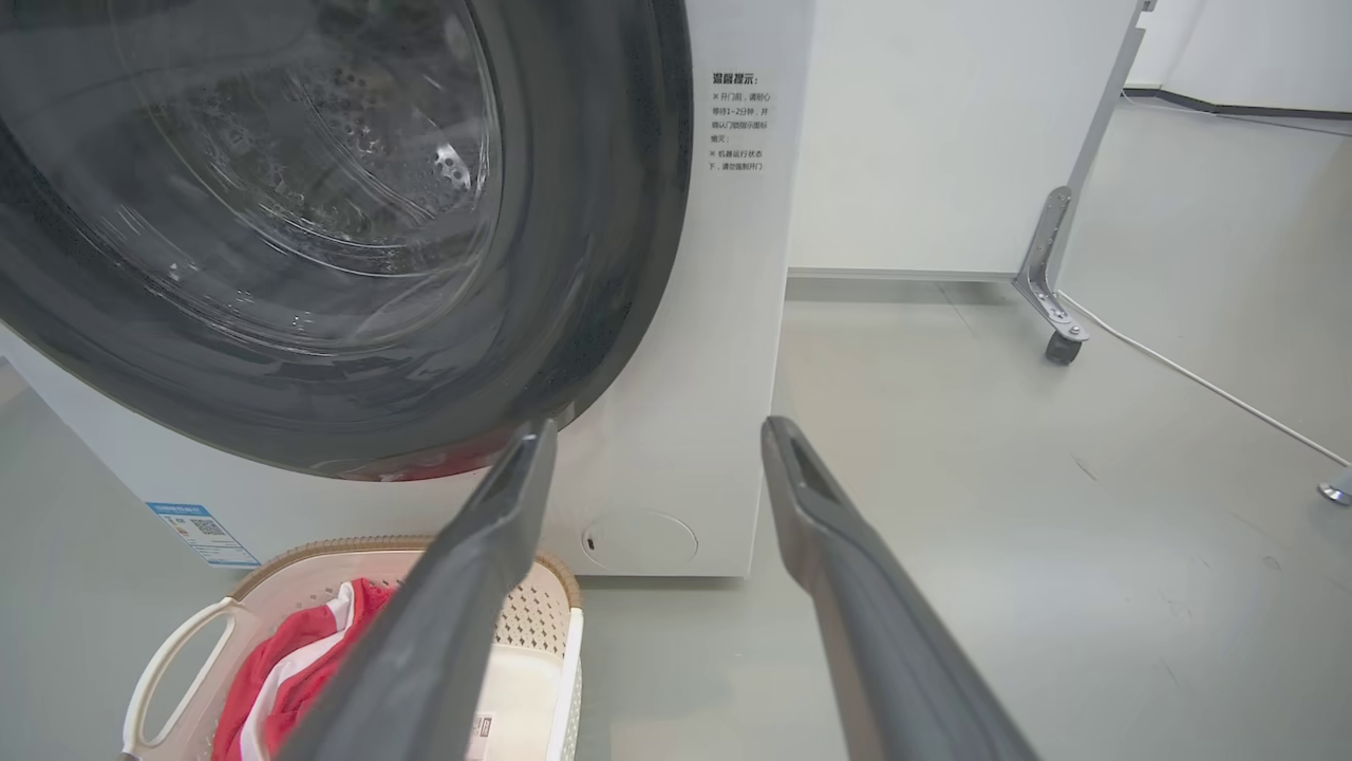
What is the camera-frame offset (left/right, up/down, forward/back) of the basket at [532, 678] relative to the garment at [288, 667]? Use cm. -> 17.5 centimetres to the right, 3.7 centimetres down, 6.7 centimetres forward
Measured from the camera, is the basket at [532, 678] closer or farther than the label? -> Farther
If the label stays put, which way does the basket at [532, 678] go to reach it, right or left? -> Right
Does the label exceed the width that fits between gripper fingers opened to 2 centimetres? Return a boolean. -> True
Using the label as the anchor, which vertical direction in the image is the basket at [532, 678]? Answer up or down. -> Down
